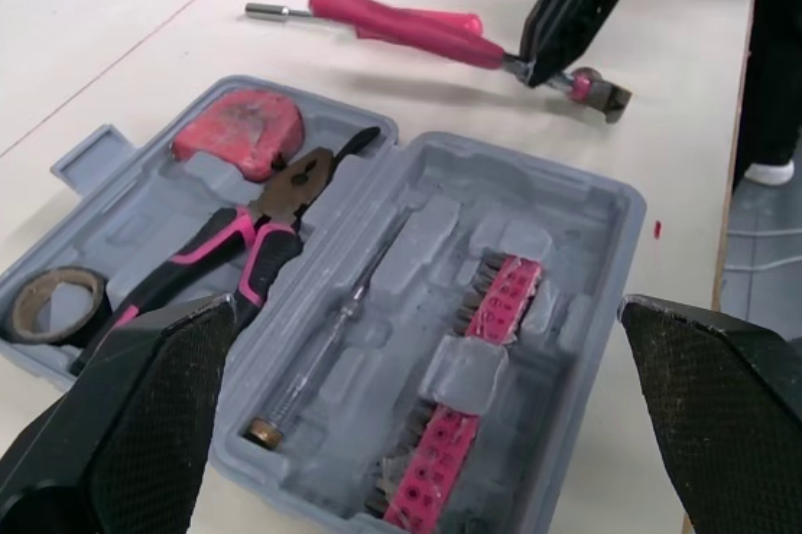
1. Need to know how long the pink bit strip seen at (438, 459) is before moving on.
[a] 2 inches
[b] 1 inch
a
